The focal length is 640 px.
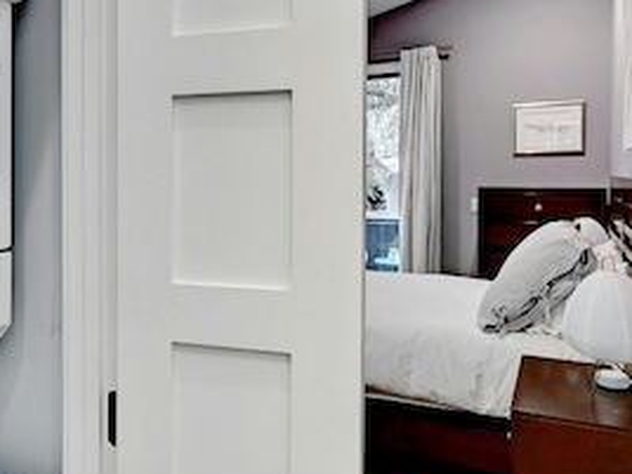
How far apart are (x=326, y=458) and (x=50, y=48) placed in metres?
0.82

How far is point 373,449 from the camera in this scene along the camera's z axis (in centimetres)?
295

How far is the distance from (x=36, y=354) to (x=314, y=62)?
73 centimetres

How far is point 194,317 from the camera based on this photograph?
0.99 m

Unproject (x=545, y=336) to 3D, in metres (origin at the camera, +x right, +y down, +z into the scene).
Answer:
(0.90, 0.39, 2.87)

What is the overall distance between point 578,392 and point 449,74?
3917 millimetres

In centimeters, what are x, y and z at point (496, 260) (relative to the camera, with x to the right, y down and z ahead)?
(137, 16, 547)

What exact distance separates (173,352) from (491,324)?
2103 millimetres

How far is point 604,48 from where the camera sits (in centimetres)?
519

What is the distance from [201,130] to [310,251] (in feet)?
0.82

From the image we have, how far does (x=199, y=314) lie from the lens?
3.22 feet

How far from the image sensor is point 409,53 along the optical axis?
554cm

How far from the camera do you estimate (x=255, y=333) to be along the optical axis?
3.17 feet

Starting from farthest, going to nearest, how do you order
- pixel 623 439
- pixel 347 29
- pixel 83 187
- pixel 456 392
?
pixel 456 392, pixel 623 439, pixel 83 187, pixel 347 29

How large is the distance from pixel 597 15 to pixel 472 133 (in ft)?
4.05

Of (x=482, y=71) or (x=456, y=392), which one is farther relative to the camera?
(x=482, y=71)

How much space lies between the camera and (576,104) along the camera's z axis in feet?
17.3

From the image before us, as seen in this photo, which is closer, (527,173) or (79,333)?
(79,333)

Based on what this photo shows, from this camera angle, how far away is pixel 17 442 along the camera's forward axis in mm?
1170

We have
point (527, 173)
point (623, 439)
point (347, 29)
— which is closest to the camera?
point (347, 29)

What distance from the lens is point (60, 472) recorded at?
1138mm

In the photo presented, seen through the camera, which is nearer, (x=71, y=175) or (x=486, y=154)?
(x=71, y=175)

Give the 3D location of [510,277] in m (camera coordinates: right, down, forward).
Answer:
(0.78, 0.15, 2.92)
